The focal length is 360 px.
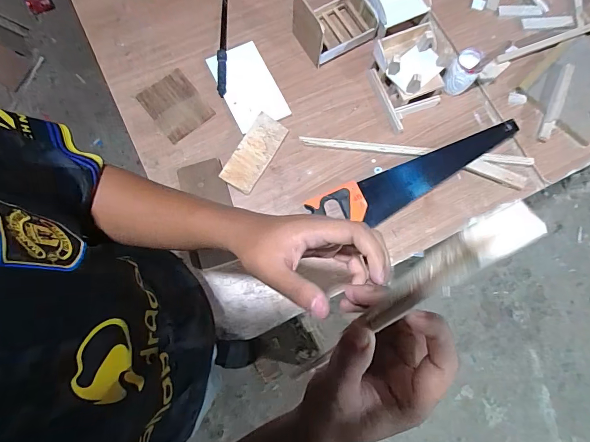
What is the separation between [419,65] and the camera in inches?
31.58

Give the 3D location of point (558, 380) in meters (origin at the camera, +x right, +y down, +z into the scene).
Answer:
(1.042, 0.630, 1.408)

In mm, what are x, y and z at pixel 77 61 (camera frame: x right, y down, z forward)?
(-944, -695, 1550)

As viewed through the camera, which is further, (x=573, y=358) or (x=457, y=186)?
(x=573, y=358)

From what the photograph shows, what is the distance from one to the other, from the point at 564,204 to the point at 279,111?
1.451 m

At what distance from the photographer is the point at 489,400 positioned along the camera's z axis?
1.400m

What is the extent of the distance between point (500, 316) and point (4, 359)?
64.10 inches

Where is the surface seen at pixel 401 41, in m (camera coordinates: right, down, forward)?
(0.239, -0.402, 0.799)

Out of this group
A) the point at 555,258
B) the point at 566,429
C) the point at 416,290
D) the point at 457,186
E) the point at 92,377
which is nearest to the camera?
the point at 416,290

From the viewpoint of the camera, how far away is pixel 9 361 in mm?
216

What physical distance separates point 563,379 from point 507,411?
261mm

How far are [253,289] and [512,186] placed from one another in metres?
0.615

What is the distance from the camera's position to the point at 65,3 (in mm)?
1539

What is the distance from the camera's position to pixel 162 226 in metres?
0.364

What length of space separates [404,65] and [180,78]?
0.511 m

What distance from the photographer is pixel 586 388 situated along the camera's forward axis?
1406 mm

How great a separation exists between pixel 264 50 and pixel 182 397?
741 mm

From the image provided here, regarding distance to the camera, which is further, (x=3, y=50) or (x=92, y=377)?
(x=3, y=50)

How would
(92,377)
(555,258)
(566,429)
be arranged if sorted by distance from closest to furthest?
(92,377) < (566,429) < (555,258)

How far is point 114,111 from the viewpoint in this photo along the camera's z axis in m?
1.584

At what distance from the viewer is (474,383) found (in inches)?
55.61

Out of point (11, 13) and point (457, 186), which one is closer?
point (457, 186)

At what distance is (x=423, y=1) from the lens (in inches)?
32.70
